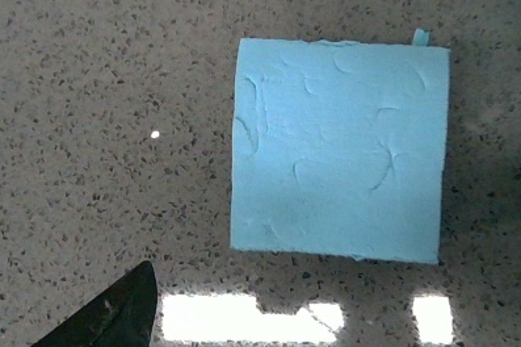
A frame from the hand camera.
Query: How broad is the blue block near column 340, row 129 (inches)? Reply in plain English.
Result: Just about 2.2 in.
